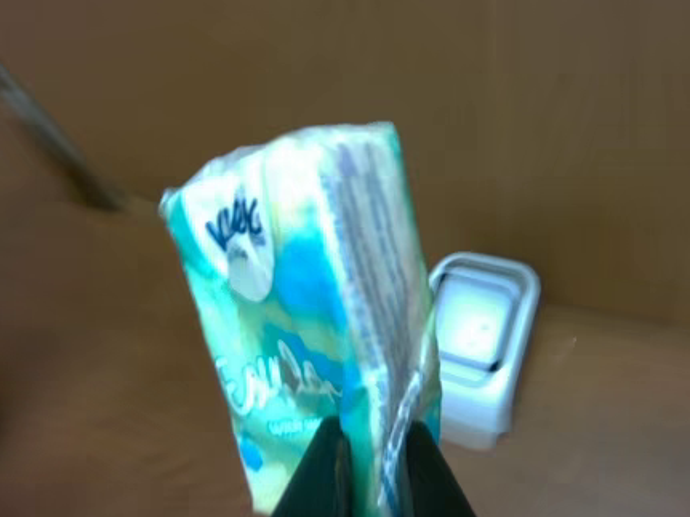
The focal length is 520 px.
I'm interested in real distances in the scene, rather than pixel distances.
dist pixel column 154, row 120 to pixel column 433, row 15? Round it.
=> 36 cm
Please tell me the depth of pixel column 154, row 120 as seen from the camera. Round it.
=> 58 cm
Quick sanity check: pixel column 72, row 400 more than 120 cm out from the camera?
=> no
Tell me the distance between pixel column 72, row 400 and pixel column 577, row 168. Round it.
=> 54 cm
Tell me the distance from the viewpoint to pixel column 637, row 330. Round it.
=> 44 cm
is pixel column 577, row 168 behind pixel column 66, row 208 depth-wise
=> no
Estimate the distance between the camera and pixel column 36, row 216. Round it.
=> 83 cm
